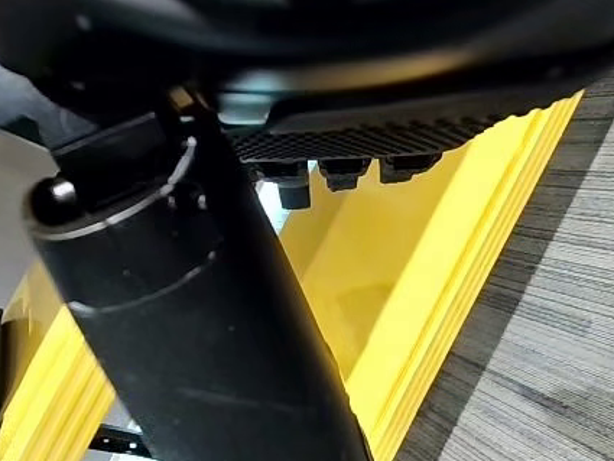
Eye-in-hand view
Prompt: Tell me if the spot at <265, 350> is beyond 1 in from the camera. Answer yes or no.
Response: yes

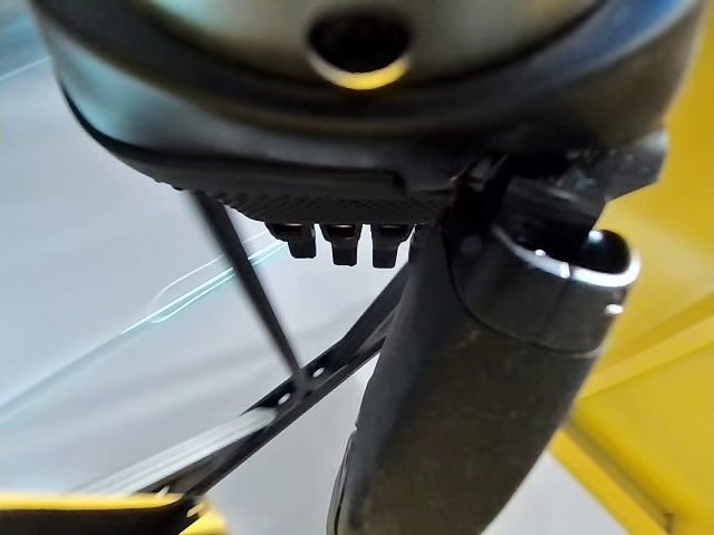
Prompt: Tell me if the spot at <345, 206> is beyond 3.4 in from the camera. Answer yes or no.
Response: no

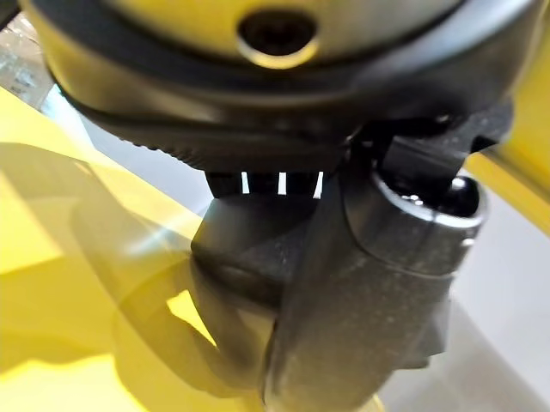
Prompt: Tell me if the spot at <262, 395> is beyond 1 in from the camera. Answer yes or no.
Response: yes

